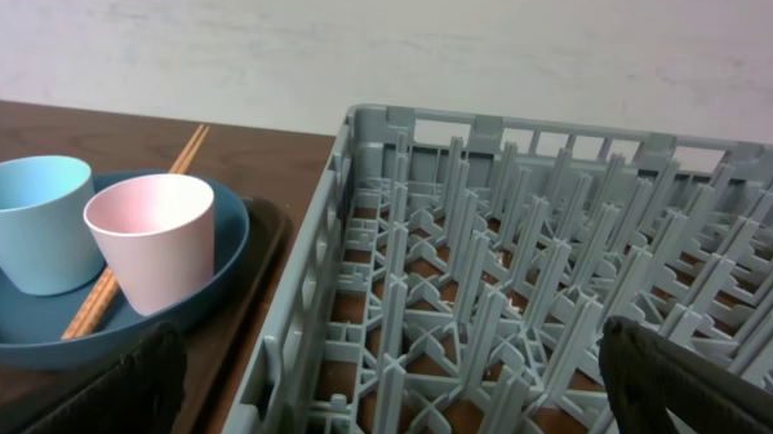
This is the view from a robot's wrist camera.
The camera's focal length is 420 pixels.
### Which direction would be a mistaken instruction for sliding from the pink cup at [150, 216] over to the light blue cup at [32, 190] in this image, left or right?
right

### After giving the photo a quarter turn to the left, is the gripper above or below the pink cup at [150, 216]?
above

